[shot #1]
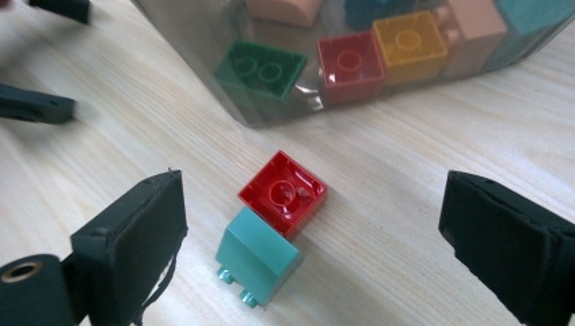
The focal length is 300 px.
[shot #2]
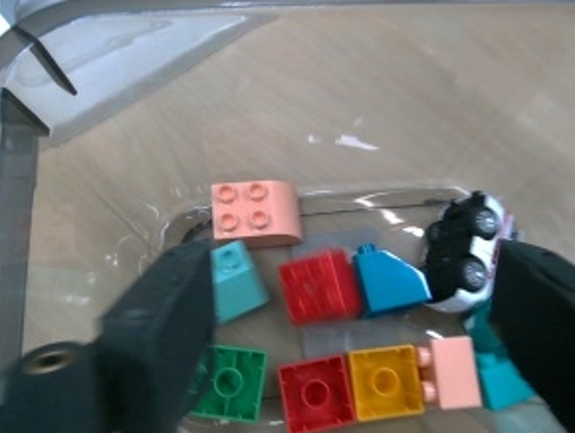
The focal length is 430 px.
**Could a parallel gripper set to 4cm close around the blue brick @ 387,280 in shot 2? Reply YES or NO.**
YES

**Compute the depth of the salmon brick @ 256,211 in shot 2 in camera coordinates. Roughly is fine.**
Around 23cm

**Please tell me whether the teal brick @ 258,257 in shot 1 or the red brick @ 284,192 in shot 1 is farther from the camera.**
The red brick

